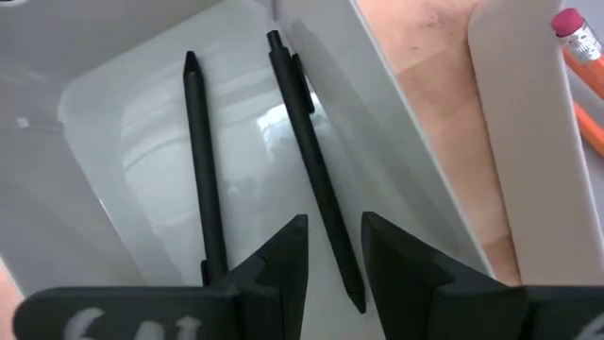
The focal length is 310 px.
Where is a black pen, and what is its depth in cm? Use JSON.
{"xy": [288, 76], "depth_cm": 15.1}
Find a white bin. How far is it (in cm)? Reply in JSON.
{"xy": [101, 225], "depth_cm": 15.0}
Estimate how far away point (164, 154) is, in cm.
15.9
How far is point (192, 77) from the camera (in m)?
0.149
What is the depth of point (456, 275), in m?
0.062
